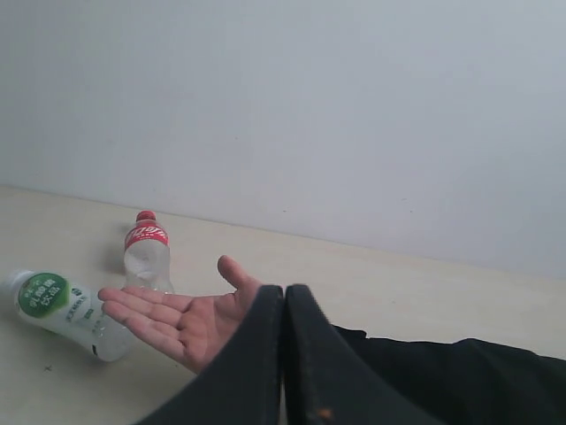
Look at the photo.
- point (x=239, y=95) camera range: 0.723 meters.
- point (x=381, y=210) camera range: 0.759 meters.
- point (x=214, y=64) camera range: 0.709 meters.
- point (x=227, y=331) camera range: 0.368 meters.
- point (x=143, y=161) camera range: 0.809 meters.
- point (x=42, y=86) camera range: 0.783 meters.
